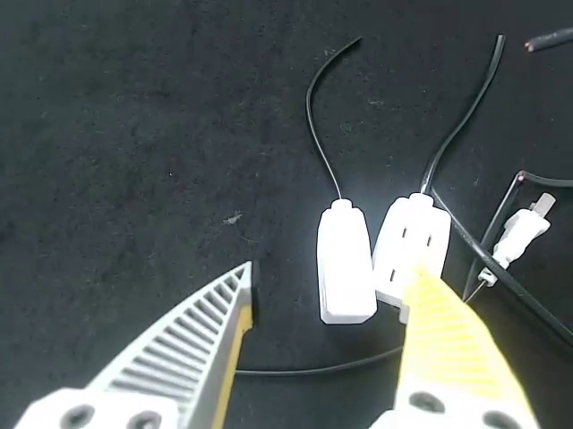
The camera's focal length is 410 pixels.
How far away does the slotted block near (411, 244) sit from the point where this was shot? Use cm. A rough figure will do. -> 18 cm
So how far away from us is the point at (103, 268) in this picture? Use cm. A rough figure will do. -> 19 cm
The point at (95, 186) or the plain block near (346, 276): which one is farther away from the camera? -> the point at (95, 186)
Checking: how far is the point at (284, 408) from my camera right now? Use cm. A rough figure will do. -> 17 cm
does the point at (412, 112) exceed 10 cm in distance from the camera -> yes
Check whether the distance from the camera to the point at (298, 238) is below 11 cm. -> no
